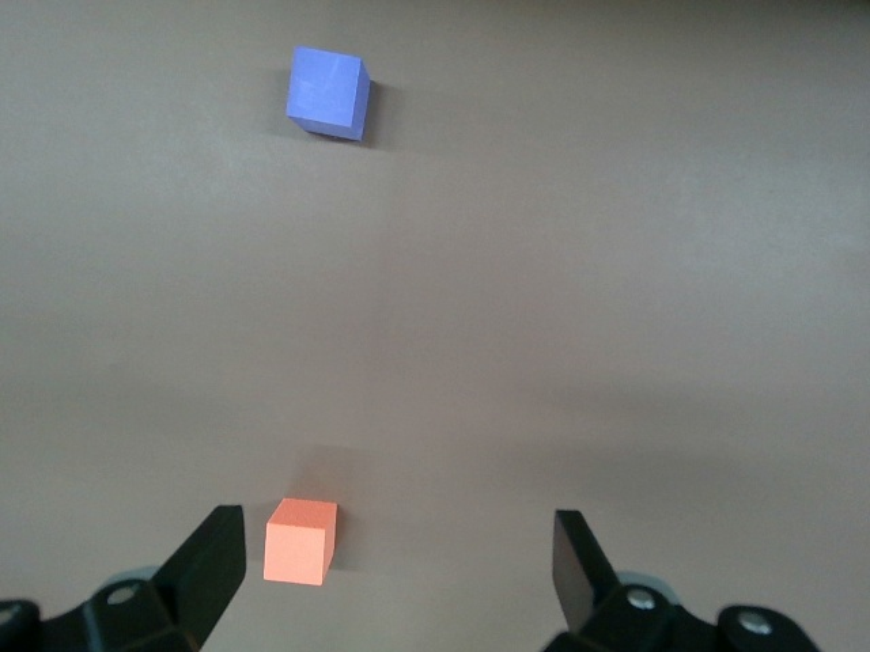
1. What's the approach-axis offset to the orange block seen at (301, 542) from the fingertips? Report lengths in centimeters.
Approximately 34.7 cm.
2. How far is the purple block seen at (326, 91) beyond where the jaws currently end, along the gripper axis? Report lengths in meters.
Approximately 0.327 m.
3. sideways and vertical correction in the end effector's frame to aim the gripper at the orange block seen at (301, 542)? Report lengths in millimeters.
Left by 125 mm, down by 199 mm.
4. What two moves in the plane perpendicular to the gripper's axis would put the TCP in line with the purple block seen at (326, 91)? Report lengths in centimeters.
Left by 8.4 cm, up by 23.2 cm.
